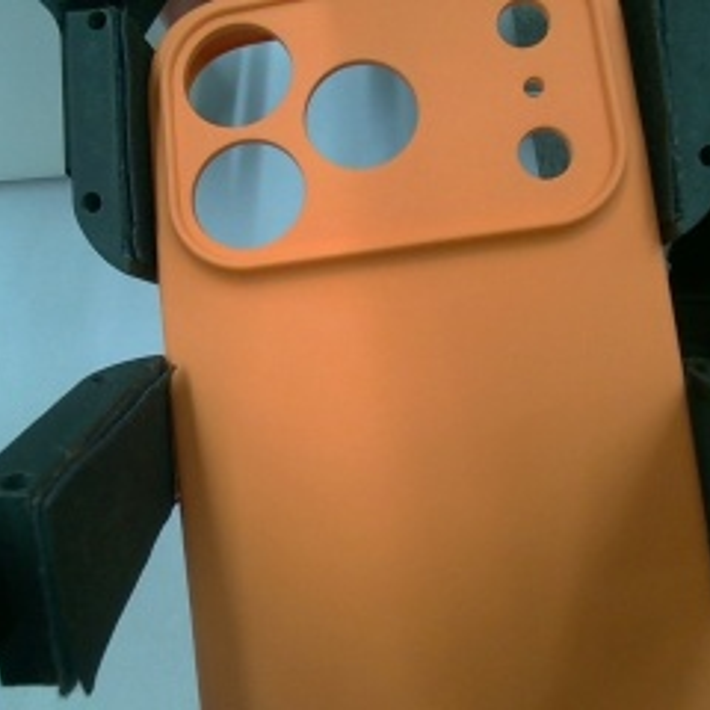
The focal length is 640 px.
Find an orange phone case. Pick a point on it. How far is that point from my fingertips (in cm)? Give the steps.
Where the fingertips would meet: at (410, 397), depth ≈ 11.4 cm
Orange phone case: at (445, 507), depth ≈ 8.4 cm
Ahead = object depth - fingertip depth = 8.4 - 11.4 = -3.0 cm
Right of the fingertips ≈ 0.2 cm
Down from the fingertips ≈ 1.2 cm
Total distance = sqrt(ahead^2 + right^2 + down^2) = sqrt((-3.0)^2 + 0.2^2 + 1.2^2) = 3.2 cm
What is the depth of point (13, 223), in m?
0.26
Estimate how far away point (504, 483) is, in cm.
8.4
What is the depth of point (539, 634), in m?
0.08
